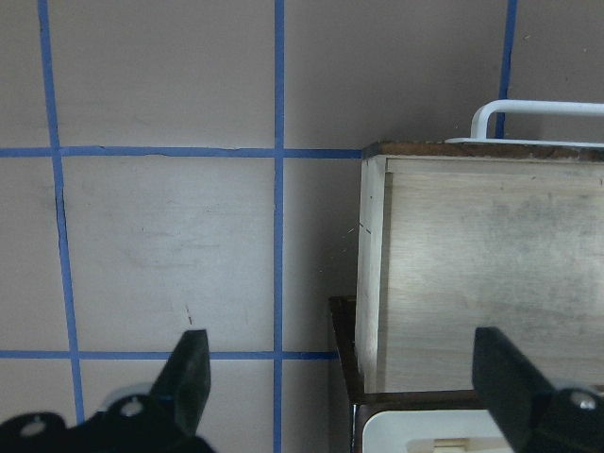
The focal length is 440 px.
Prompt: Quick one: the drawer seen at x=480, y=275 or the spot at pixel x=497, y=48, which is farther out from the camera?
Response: The spot at pixel x=497, y=48.

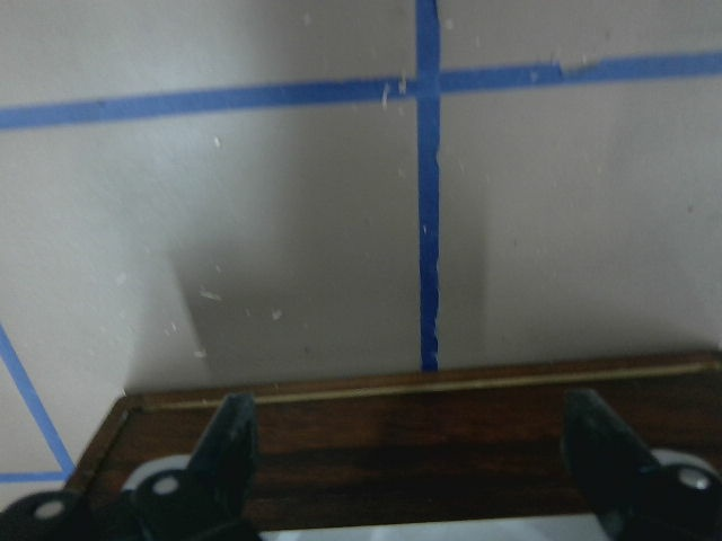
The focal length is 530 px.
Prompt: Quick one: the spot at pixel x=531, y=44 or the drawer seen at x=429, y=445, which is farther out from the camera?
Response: The drawer seen at x=429, y=445.

